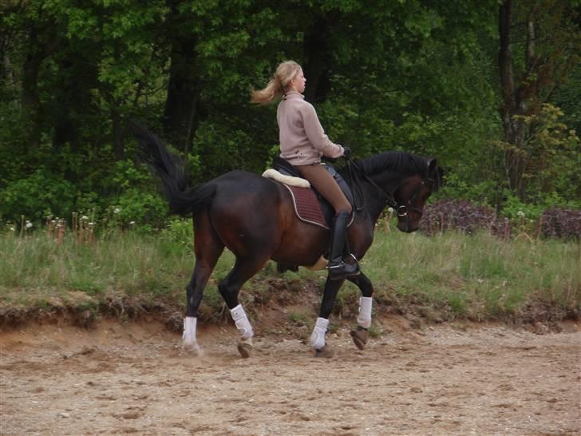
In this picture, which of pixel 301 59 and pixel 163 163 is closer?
pixel 163 163

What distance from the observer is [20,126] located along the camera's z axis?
69.4 feet

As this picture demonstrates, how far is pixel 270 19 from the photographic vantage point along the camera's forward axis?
63.8 ft

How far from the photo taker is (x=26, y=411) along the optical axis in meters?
7.54

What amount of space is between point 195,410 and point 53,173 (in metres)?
13.2

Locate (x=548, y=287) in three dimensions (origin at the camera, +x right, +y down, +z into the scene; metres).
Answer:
(3.35, 0.91, 13.59)

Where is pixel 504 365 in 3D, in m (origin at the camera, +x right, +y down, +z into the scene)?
(2.07, 1.42, 10.09)

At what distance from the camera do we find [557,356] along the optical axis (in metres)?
10.7

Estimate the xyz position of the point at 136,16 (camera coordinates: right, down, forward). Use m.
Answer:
(-2.72, -3.55, 18.42)

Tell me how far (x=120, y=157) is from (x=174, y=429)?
1349 cm

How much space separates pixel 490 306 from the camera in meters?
12.9

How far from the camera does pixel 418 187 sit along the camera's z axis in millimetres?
11352

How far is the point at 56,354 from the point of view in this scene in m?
9.90

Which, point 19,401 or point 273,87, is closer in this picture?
point 19,401

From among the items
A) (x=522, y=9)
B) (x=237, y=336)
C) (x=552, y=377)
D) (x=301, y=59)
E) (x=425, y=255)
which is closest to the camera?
(x=552, y=377)

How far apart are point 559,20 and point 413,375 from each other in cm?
2000

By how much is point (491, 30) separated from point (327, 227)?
13384 mm

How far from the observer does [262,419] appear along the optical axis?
7504mm

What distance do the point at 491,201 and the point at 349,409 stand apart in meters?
13.7

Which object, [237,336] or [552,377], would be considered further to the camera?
[237,336]

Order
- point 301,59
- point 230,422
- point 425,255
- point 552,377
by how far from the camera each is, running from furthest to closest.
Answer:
point 301,59, point 425,255, point 552,377, point 230,422

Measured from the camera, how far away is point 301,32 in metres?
21.5

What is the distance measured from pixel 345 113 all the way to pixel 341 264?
38.9 feet
